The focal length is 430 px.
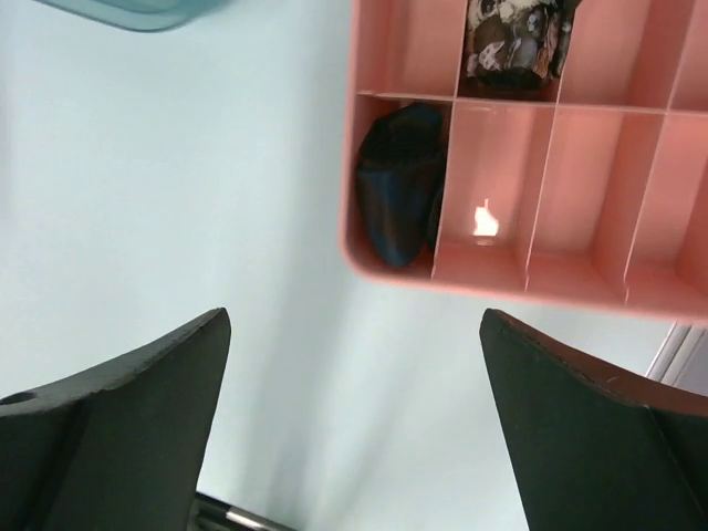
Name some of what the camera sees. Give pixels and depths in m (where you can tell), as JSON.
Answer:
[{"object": "patterned roll", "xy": [511, 44], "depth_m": 0.226}, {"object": "pink tray", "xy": [575, 282], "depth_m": 0.288}, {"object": "black tie", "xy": [396, 183]}]

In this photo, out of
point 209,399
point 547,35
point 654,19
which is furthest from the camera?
point 654,19

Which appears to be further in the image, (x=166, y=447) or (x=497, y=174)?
(x=497, y=174)

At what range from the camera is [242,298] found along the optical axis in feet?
1.351

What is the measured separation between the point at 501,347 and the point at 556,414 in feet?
0.120

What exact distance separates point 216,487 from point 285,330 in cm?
23.0

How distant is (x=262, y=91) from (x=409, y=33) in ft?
0.410

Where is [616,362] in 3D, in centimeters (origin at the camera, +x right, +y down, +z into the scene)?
(21.0, 7.6, 34.9)

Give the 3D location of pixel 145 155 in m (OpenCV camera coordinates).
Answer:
(-0.195, -0.103, 0.392)

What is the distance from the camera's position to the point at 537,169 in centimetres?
28.4

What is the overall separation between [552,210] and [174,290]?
1.151ft

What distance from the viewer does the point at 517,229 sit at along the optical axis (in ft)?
1.078

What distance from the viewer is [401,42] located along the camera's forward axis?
0.313m

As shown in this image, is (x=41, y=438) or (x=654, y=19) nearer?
(x=41, y=438)

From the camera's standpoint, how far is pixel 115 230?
0.423 m

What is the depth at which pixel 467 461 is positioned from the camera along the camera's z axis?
1.338ft

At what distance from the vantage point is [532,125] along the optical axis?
0.309m

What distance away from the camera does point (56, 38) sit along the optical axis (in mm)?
379
